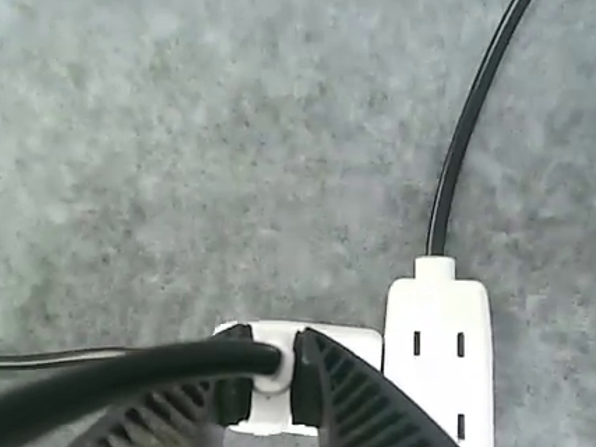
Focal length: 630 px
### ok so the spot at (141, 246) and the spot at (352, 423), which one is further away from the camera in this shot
My answer is the spot at (141, 246).

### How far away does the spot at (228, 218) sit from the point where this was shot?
Roughly 20.4 cm.

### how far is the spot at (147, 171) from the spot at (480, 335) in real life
The distance is about 11.8 cm.

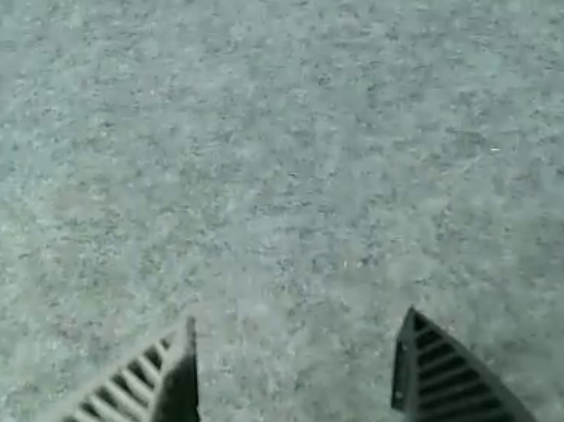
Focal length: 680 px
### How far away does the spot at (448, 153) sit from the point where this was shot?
Roughly 25.7 cm.

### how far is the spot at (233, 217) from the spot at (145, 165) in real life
The distance is about 4.8 cm.

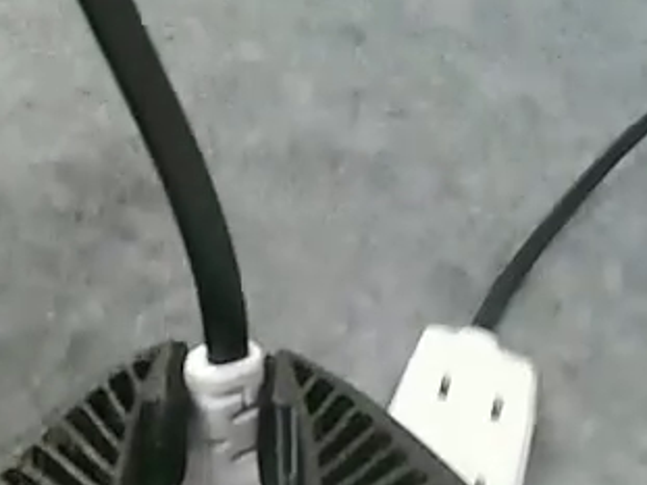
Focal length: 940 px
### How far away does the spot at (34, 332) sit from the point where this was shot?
Roughly 21.6 cm.

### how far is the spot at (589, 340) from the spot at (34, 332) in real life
The distance is about 13.4 cm.

